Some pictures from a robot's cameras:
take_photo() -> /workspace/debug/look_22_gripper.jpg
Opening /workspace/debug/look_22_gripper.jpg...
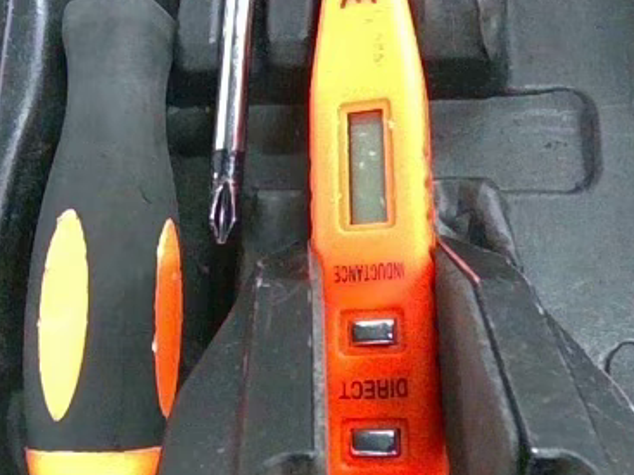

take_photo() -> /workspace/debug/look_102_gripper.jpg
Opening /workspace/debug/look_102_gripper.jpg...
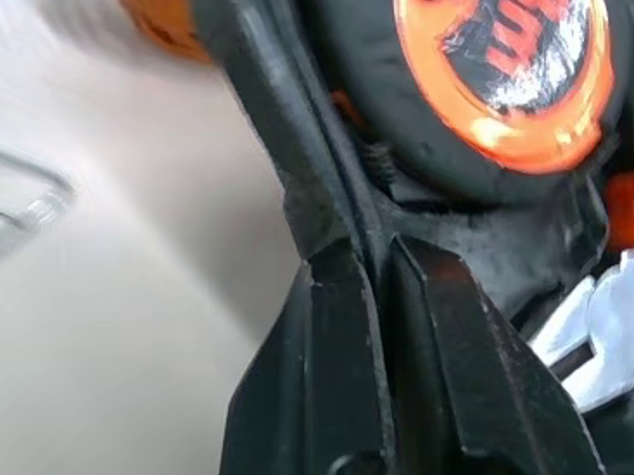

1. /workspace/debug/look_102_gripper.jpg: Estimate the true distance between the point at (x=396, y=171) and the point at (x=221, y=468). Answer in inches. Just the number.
1.9
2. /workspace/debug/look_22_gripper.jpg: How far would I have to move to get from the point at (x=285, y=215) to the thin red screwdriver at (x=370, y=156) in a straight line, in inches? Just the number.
0.9
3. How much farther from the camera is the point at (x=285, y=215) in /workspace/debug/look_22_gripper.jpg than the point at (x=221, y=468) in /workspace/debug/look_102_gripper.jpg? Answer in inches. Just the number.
1.8
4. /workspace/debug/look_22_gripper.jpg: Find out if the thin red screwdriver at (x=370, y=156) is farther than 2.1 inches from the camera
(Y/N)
Y
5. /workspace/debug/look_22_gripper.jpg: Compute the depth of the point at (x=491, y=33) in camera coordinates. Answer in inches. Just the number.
4.2
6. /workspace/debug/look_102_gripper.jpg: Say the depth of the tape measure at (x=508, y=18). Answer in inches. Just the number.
4.0
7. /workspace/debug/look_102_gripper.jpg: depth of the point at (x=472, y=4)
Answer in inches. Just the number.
3.9
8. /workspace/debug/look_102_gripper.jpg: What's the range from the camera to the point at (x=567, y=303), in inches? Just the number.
4.6
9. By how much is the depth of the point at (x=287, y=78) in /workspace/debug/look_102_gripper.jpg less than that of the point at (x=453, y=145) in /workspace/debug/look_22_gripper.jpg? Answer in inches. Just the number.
1.2
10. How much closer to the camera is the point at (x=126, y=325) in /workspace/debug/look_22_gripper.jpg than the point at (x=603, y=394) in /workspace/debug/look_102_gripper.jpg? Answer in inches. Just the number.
0.8
